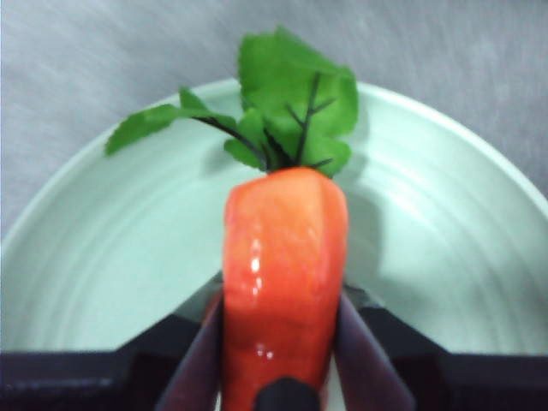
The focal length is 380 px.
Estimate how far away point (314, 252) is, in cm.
9.9
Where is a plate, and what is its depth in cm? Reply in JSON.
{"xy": [118, 239], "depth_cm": 16.3}
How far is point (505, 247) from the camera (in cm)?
13.0
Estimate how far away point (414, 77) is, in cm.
16.4
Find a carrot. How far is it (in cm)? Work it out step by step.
Location: (286, 217)
Edges: (283, 376), (286, 169)
Size in pixels = √((286 − 283)² + (376 − 169)²) = 207 px
Real size ≈ 5.5 cm
Distance from the camera = focal length × real size ÷ size in pixels = 380 × 5.5 ÷ 207 = 10.1 cm
